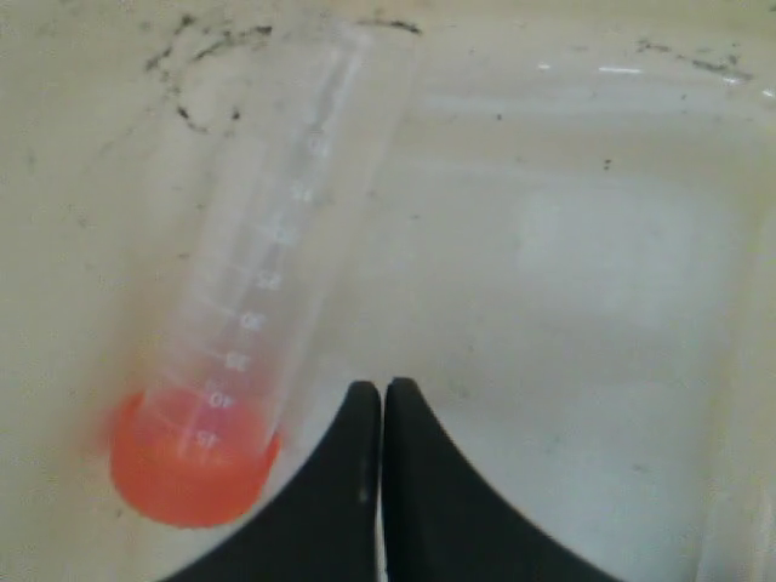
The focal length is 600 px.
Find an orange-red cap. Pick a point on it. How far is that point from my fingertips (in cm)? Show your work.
Where the fingertips would meet: at (383, 424), depth ≈ 12.0 cm
Orange-red cap: at (182, 473), depth ≈ 11.7 cm
Ahead = object depth - fingertip depth = 11.7 - 12.0 = -0.3 cm
Right of the fingertips ≈ -3.9 cm
Down from the fingertips ≈ 0.9 cm
Straight-line distance = sqrt(ahead^2 + right^2 + down^2) = sqrt((-0.3)^2 + (-3.9)^2 + 0.9^2) = 4.0 cm
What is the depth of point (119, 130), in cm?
11.6
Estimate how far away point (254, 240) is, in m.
0.14
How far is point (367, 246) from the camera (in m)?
0.13
